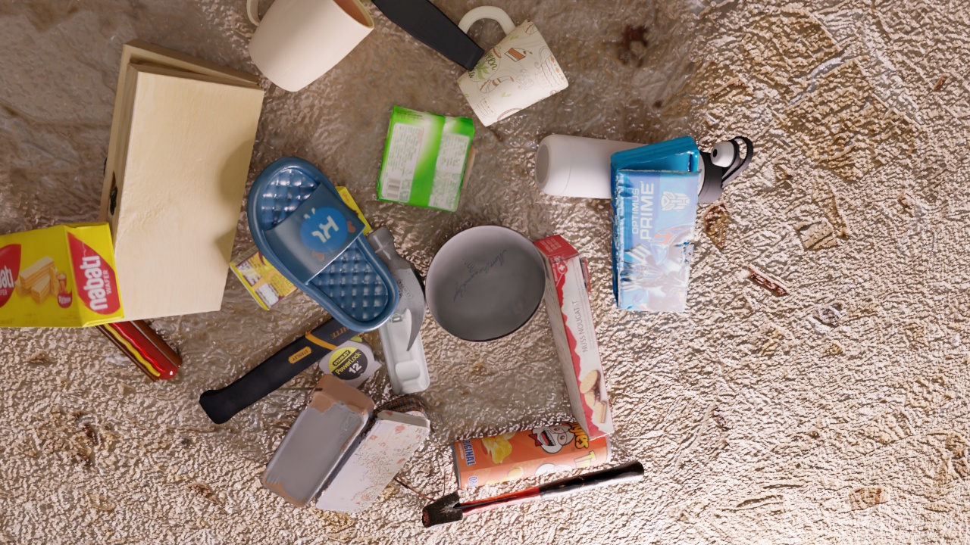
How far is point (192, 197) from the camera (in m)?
0.629
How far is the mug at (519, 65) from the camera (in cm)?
73.6
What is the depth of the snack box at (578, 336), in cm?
88.8
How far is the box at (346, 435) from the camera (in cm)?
86.4
